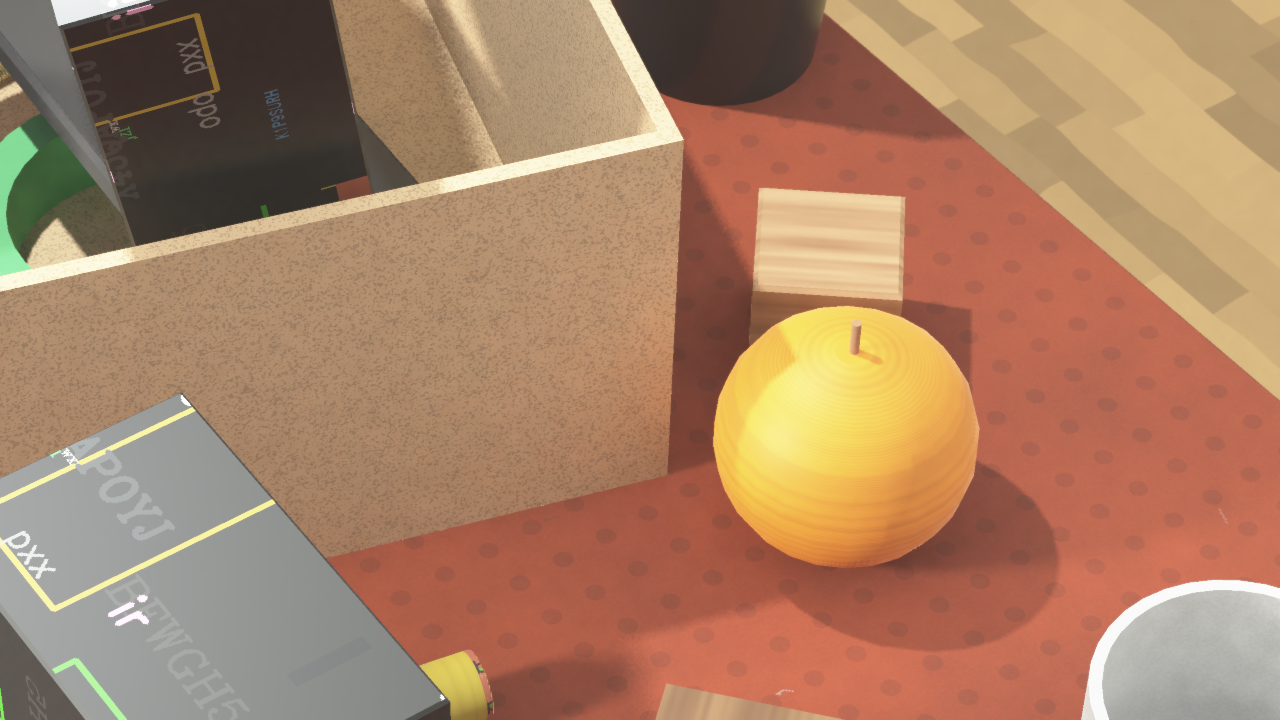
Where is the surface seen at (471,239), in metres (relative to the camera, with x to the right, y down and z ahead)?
(-0.041, -0.029, 0.977)

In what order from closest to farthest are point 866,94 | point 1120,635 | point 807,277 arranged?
point 1120,635, point 807,277, point 866,94

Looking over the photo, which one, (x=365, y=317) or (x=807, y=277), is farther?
(x=807, y=277)

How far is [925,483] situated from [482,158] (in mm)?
198

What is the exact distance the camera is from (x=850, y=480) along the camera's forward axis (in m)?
1.001

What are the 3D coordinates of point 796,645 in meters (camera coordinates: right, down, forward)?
(0.040, 0.072, 1.025)

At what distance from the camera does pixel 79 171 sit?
1.124 m

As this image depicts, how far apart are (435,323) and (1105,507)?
0.626 feet

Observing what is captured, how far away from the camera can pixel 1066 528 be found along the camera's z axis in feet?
3.463

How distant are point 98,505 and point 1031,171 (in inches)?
59.31

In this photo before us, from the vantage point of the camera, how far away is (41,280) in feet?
3.080

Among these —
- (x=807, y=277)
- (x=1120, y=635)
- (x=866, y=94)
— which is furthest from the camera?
(x=866, y=94)

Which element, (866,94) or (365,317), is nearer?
(365,317)

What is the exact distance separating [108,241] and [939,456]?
25.2 cm

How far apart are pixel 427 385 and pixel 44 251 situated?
15.6 centimetres

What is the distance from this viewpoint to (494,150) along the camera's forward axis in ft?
3.757

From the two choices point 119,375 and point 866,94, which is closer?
point 119,375

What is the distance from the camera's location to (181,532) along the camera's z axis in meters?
0.818

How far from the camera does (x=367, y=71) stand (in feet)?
3.828

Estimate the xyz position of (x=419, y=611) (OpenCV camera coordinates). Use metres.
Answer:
(-0.056, 0.064, 1.029)

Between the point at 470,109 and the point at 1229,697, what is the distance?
1.028 ft

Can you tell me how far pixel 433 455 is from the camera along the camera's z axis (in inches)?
40.45

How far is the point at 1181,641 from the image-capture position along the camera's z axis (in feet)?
3.087
